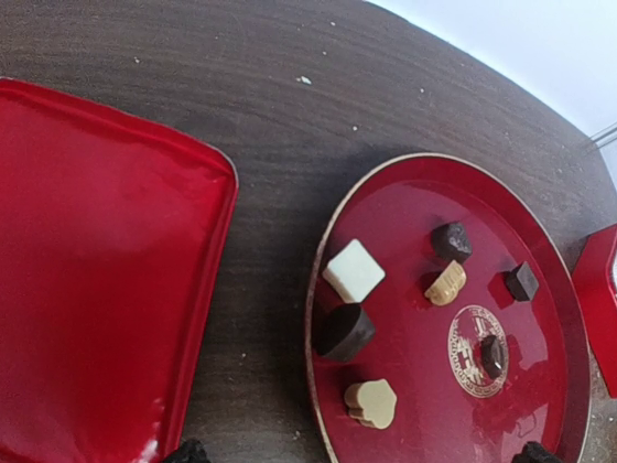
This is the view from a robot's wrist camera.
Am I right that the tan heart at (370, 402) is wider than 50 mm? no
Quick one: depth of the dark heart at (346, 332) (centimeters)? Looks like 18 cm.
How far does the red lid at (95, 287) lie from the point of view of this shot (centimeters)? Close to 14 cm.
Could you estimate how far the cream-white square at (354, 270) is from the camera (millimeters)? Its depth is about 203 mm.
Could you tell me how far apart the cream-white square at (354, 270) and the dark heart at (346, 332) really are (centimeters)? ~4 cm
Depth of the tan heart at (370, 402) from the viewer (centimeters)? 18 cm from the camera.
